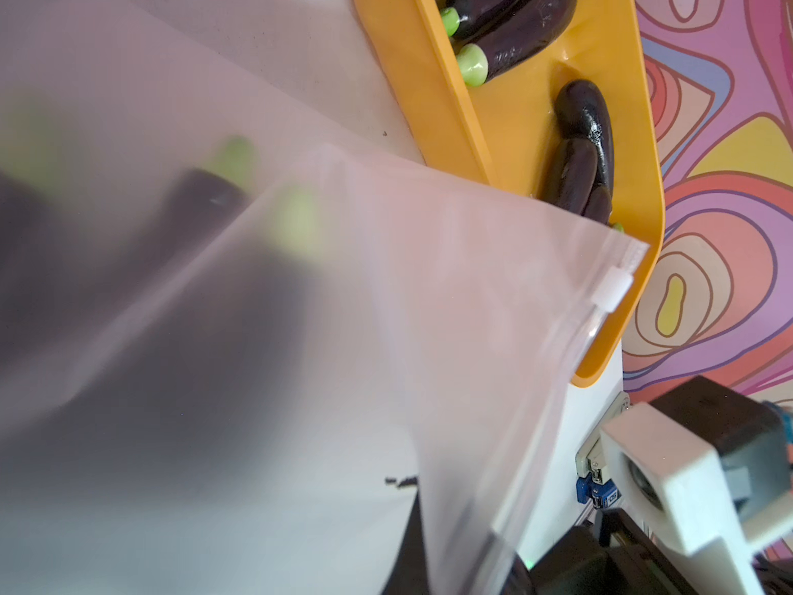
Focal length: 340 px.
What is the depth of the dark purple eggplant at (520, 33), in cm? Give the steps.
True size ≈ 3.5 cm
Endpoints: (504, 15), (536, 52)
Size in pixels = √((536 - 504)² + (52 - 15)²) = 49 px
Depth = focal length × true size / size in pixels = 340 × 3.5 / 49 = 24.3 cm
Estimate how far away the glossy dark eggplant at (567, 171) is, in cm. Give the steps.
True size ≈ 4.1 cm
Endpoints: (550, 166), (593, 180)
Size in pixels = √((593 - 550)² + (180 - 166)²) = 45 px
Depth = focal length × true size / size in pixels = 340 × 4.1 / 45 = 31.0 cm
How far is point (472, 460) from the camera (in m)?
0.07
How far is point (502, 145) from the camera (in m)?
0.30
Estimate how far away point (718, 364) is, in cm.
48.4
